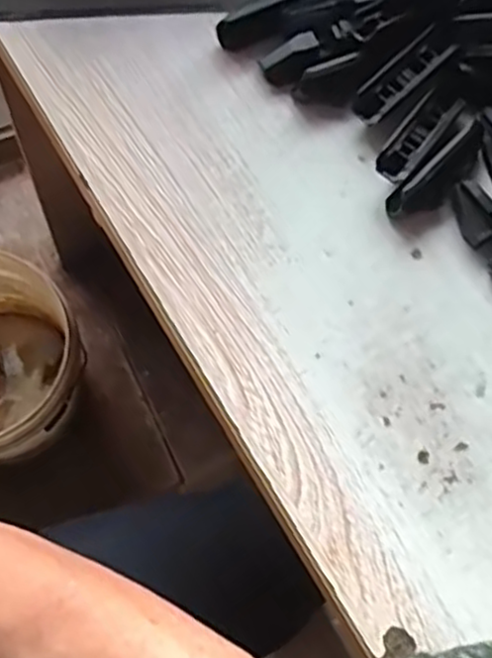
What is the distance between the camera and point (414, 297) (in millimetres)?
418

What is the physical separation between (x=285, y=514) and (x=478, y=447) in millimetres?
107

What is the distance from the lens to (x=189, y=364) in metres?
0.40

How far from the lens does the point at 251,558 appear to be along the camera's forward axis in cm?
58.6

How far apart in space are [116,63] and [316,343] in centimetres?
21.1

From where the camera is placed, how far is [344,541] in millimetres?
368

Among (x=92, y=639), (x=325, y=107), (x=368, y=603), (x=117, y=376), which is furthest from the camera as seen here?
(x=117, y=376)

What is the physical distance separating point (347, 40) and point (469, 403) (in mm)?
217

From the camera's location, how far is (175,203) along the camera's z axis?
420mm

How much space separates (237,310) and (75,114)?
15.6 cm

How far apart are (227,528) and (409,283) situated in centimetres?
27.3

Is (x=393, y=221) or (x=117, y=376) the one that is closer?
(x=393, y=221)

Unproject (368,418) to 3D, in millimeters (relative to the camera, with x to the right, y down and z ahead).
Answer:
(64, 47, 390)

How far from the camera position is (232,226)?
0.42 metres

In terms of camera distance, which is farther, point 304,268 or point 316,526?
point 304,268

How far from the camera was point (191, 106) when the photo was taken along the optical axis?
450 millimetres

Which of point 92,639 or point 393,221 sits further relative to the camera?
point 393,221

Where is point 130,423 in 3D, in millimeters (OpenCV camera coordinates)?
(-178, 145, 1126)

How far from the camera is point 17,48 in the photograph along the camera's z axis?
442 mm

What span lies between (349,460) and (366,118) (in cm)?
19.8

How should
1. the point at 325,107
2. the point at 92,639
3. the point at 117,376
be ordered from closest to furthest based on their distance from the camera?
the point at 92,639, the point at 325,107, the point at 117,376

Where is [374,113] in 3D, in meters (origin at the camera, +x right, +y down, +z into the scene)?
(0.073, -0.122, 0.432)

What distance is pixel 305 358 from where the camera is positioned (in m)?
0.40
